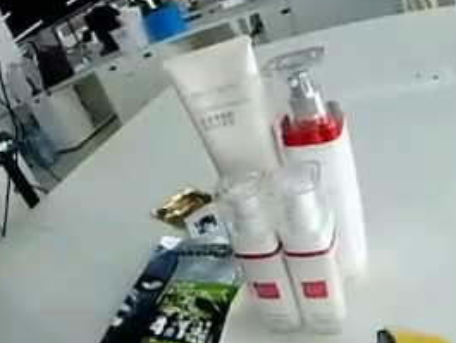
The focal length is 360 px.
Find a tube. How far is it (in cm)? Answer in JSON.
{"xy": [217, 78], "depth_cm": 21.4}
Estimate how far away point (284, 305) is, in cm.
20.9
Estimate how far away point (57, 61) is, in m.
3.469
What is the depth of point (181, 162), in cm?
55.9
